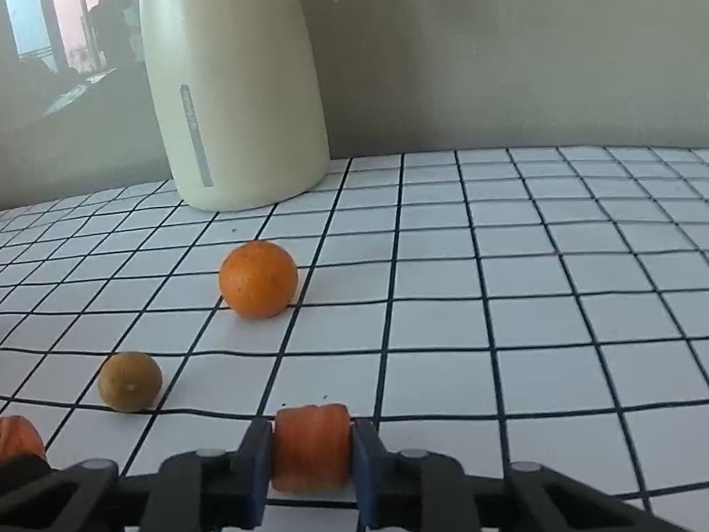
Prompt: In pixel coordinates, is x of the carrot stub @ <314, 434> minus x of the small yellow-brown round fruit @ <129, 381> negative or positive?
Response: Positive.

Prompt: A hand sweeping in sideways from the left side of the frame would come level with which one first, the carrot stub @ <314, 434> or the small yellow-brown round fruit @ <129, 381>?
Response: The small yellow-brown round fruit.

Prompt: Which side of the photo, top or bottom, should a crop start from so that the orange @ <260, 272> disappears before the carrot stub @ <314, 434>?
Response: Top.

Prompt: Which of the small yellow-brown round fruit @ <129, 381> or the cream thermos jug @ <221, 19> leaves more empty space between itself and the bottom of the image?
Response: The cream thermos jug.

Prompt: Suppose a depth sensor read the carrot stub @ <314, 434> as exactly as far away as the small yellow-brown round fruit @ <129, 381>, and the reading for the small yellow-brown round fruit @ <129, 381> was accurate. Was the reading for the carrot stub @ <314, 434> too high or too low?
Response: Too high.

